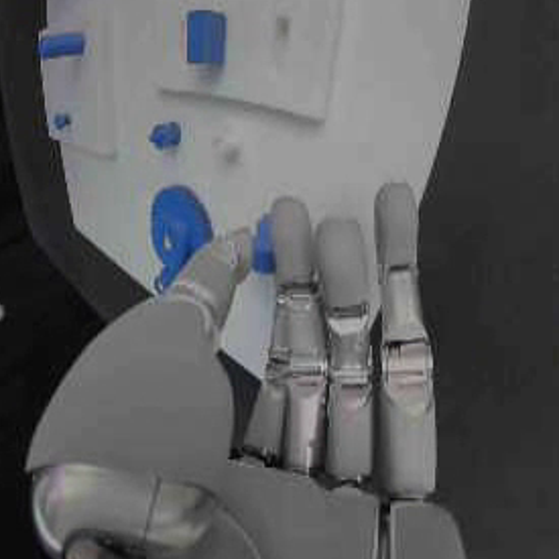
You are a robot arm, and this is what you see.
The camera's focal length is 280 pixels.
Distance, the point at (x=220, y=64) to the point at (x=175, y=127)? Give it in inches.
2.2in
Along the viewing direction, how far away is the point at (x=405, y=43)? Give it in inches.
3.9in
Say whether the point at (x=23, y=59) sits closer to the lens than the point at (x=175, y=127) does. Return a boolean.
false
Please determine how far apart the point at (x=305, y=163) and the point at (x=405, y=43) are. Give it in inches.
2.7in
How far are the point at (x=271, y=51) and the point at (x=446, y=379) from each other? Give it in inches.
6.9in
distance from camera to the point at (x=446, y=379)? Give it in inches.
6.1in
